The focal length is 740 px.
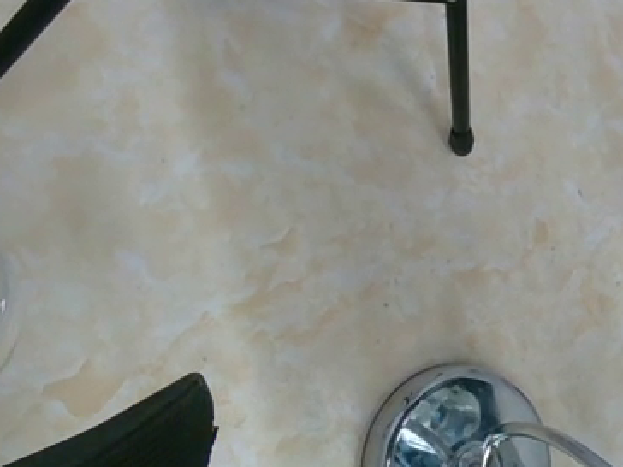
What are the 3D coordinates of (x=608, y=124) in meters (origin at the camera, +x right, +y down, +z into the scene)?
(0.260, -0.097, 0.625)

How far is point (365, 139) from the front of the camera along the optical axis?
533 millimetres

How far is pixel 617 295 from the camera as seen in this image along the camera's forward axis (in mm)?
591

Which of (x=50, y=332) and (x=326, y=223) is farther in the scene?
(x=326, y=223)

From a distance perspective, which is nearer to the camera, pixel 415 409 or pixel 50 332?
pixel 50 332

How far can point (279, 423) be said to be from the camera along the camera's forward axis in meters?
0.47

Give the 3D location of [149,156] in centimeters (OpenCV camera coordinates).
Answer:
(-9.5, -4.6, 47.7)

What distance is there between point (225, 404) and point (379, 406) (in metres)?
0.10

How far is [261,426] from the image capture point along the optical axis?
466 millimetres

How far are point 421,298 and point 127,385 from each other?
0.673 feet

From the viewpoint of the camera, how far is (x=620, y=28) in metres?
0.65

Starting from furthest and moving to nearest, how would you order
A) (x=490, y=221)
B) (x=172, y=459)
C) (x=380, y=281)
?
(x=490, y=221) > (x=380, y=281) > (x=172, y=459)

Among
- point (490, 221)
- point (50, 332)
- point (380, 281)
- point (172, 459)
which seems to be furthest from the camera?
point (490, 221)

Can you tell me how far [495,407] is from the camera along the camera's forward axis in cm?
50.8

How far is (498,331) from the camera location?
541 millimetres

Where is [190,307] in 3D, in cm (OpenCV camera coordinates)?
(-7.1, 4.6, 46.7)

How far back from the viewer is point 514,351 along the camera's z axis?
543 mm

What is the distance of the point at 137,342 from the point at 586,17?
46.6 cm

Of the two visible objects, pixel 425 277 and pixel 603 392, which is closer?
pixel 425 277

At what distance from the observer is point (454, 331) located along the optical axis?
52.9 cm

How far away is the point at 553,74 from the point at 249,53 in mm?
262

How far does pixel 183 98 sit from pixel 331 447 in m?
0.24

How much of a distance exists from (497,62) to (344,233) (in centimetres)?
20.3
